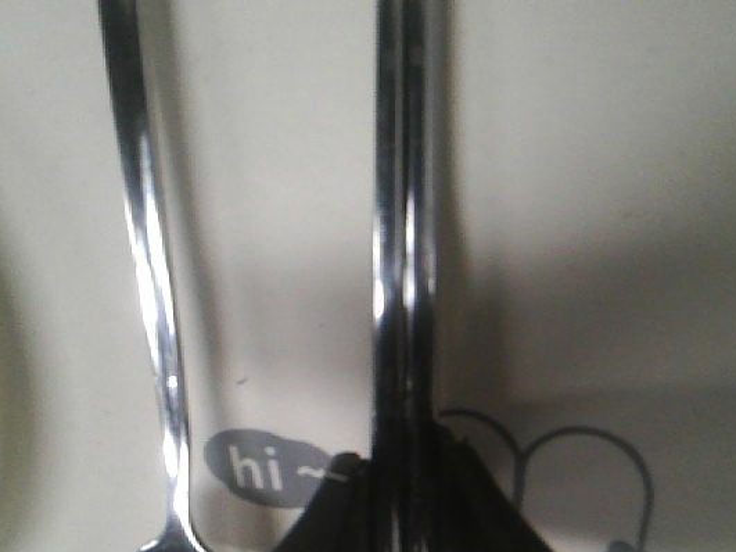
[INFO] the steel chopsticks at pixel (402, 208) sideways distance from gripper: 2 millimeters to the left
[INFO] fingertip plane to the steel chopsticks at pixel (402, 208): 17 millimeters
